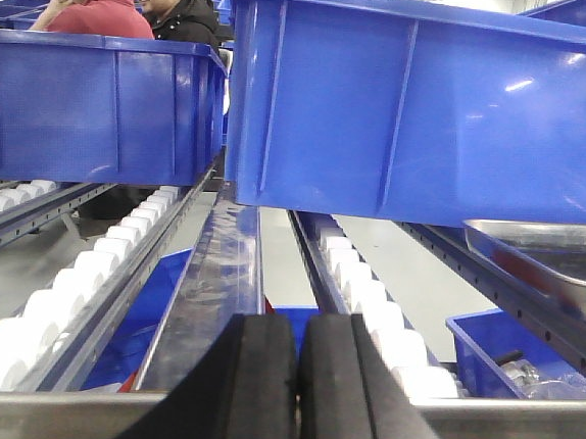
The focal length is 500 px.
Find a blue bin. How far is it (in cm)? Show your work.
Location: (409, 109)
Opposite edges: (418, 221), (440, 5)
Span in pixels = √((440 - 418)² + (221 - 5)²) = 217 px
True span ≈ 17.0 cm
Distance = focal length × true span / span in pixels = 500 × 17.0 / 217 = 39.2 cm
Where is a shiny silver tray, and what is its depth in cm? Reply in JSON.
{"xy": [575, 262], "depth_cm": 38.8}
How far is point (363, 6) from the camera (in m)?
0.370
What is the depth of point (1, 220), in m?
0.504
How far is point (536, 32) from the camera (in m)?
0.378
